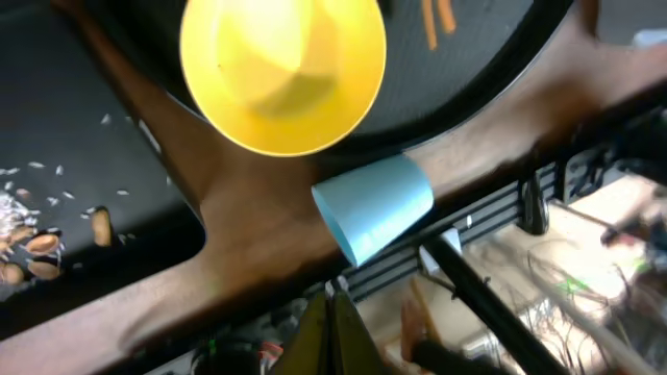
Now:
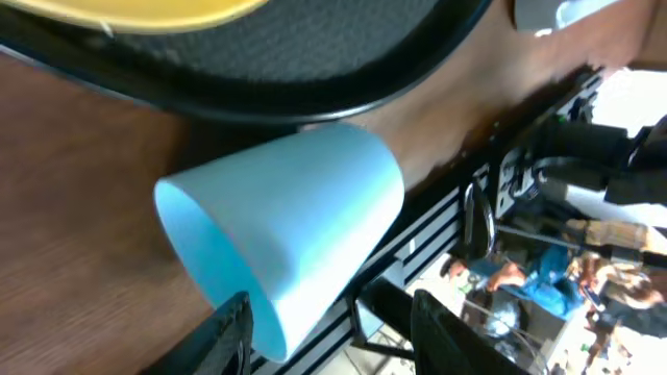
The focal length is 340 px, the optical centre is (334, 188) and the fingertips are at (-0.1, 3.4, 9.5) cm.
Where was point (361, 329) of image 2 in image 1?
[424, 266]
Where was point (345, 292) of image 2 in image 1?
[410, 243]
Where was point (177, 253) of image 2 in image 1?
[320, 212]
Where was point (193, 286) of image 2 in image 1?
[327, 228]
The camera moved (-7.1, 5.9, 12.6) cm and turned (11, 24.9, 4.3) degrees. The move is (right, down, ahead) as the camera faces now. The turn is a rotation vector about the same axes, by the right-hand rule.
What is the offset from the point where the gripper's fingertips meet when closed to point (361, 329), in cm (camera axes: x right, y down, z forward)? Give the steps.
Match in image 1: (424, 266)
Lens distortion: small
With the camera's turn undone = (424, 266) rotated by (-11, -24.9, -4.3) degrees = (283, 335)
Parallax in x = 283 − 361 = -78 px
Pixels from centre = 283 − 334 = -51 px
Depth = (focal length × move right − pixels from centre × move ahead) ÷ parallax = (340 × (-7.1) − (-51) × 12.6) ÷ (-78) = (-2414 − (-642.6)) ÷ (-78) = -1771.4 ÷ (-78) = 22.7 cm
Right of the camera = (x − centre x) × depth ÷ focal length = (361 − 334) × 22.7 ÷ 340 = 1.8 cm
Down from the camera = (y − centre y) × depth ÷ focal length = (329 − 188) × 22.7 ÷ 340 = 9.4 cm
Offset = (right, down, depth) − fingertips = (1.8, 9.4, 22.7) − (-0.1, 3.4, 9.5) = (1.9, 6.0, 13.2) cm
Between the fingers? no
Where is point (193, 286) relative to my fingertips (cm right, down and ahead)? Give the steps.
Match in image 1: (327, 228)
Lens distortion: small
With the camera's turn undone = (327, 228) rotated by (-11, -24.9, -4.3) degrees = (170, 313)
Parallax in y = 313 − 286 = 27 px
Pixels from centre = 313 − 188 = 125 px
Depth = (focal length × move down − pixels from centre × move ahead) ÷ parallax = (340 × 5.9 − 125 × 12.6) ÷ 27 = (2006 − 1575) ÷ 27 = 431 ÷ 27 = 16.0 cm
Right of the camera ≈ -6.7 cm
Down from the camera ≈ 4.7 cm
Offset = (right, down, depth) − fingertips = (-6.7, 4.7, 16.0) − (-0.1, 3.4, 9.5) = (-6.6, 1.3, 6.5) cm
Between the fingers? no
